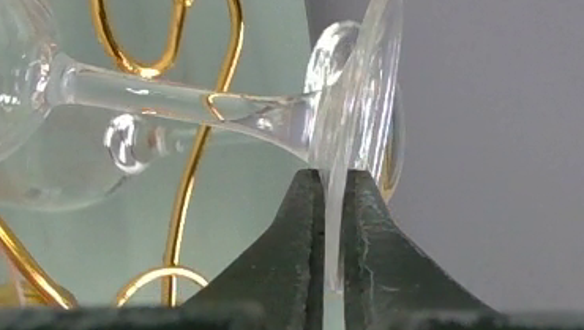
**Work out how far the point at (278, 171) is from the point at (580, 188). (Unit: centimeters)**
37.6

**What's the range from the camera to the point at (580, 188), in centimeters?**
82.7

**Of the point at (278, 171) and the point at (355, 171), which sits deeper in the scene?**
point at (278, 171)

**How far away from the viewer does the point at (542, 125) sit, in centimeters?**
83.6

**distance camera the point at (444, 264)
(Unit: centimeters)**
94.6

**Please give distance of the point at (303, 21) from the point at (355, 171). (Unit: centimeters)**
79.0

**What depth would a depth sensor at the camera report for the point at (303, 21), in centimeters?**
90.1

